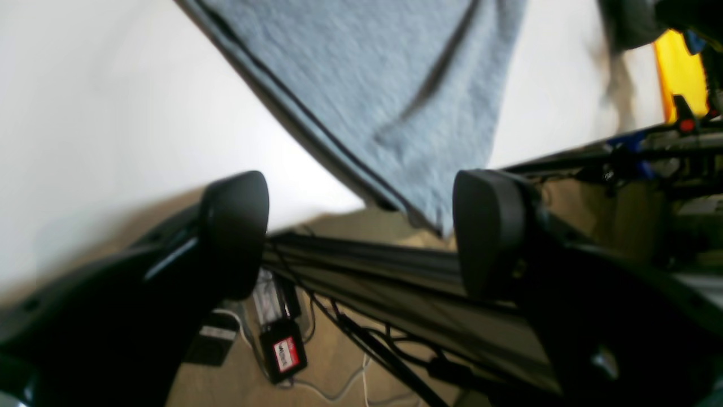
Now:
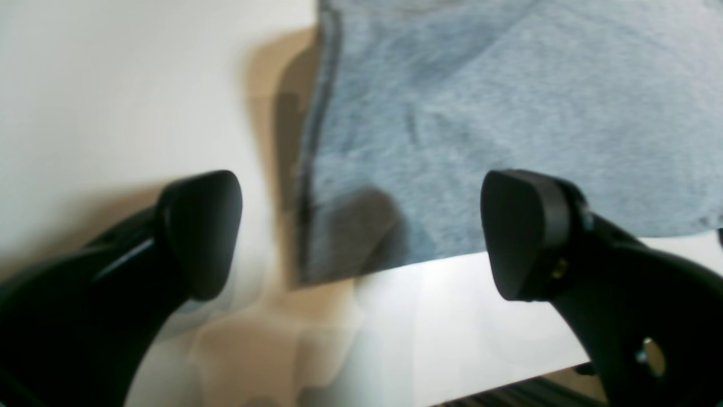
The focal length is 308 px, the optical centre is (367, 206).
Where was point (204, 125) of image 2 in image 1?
out of view
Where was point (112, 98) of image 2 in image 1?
out of view
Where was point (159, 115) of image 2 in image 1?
out of view
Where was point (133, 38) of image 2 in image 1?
out of view
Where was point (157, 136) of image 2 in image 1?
out of view
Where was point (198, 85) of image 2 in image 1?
out of view
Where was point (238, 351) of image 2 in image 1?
out of view
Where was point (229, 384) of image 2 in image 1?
out of view
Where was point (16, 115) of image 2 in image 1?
out of view
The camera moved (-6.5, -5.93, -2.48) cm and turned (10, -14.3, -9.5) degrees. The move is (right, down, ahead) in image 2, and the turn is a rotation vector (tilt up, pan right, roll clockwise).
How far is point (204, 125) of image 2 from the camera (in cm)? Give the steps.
Same point in image 1: out of view, so can't triangulate
Estimated depth ≈ 11.3 cm
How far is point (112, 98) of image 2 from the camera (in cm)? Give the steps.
Same point in image 1: out of view, so can't triangulate
Estimated depth ≈ 10.3 cm
